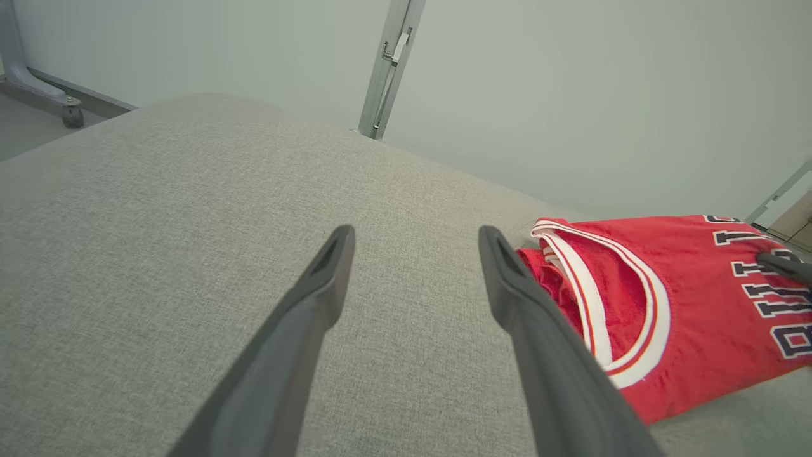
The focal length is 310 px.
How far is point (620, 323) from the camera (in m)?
0.229
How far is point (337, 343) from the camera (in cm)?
18.2
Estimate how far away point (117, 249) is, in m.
0.183
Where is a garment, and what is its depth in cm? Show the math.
Position in the image: (692, 321)
Edge pixels: (644, 218), (712, 399)
Size in pixels = √((712 - 644)² + (399 - 218)²) = 193 px
Actual size ≈ 14.6 cm
Distance from the camera = focal length × actual size / size in pixels = 310 × 14.6 / 193 = 23.5 cm
